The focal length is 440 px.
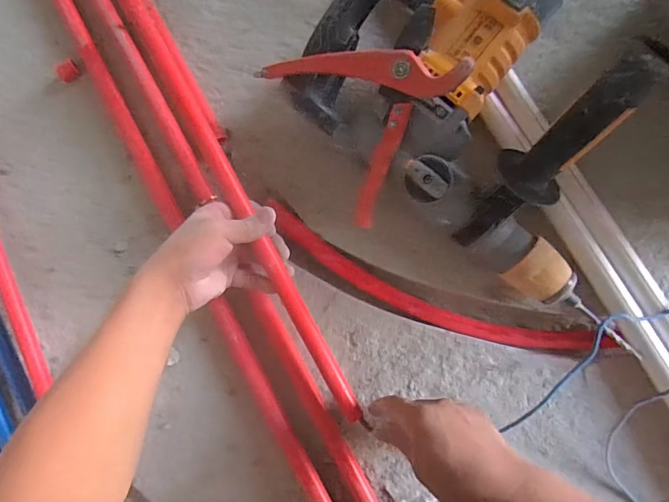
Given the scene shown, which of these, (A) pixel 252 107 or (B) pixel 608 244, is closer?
(B) pixel 608 244

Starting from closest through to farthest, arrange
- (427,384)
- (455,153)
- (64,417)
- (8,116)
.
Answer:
(64,417)
(455,153)
(427,384)
(8,116)

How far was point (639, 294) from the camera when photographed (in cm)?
45.3

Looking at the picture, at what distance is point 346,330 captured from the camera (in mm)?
498

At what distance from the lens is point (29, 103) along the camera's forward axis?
549mm

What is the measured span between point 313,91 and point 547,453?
45.4 centimetres

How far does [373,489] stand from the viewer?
47.7cm

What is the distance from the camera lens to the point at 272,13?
51.8cm

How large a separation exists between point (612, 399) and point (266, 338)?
0.36 meters

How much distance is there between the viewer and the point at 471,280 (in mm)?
490

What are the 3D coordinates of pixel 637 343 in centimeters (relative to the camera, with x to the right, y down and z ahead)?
(30.1, 9.2, 45.6)

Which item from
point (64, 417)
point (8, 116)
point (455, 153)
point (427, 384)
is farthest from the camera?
point (8, 116)

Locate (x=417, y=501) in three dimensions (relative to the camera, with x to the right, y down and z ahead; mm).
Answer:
(88, 270, 479)

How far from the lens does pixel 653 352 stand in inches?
17.78

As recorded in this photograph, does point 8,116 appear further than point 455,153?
Yes

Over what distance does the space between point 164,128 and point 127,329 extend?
27.1 centimetres

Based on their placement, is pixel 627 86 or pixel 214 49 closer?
pixel 627 86

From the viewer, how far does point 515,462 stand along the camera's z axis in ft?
1.19

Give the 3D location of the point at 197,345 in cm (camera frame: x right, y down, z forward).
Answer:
(-16.2, 11.2, 51.2)

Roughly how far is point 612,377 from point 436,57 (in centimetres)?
36.6

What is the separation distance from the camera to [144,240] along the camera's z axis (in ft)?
1.71

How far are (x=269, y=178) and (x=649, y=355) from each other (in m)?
0.43

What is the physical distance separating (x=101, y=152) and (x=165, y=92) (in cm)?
11.3
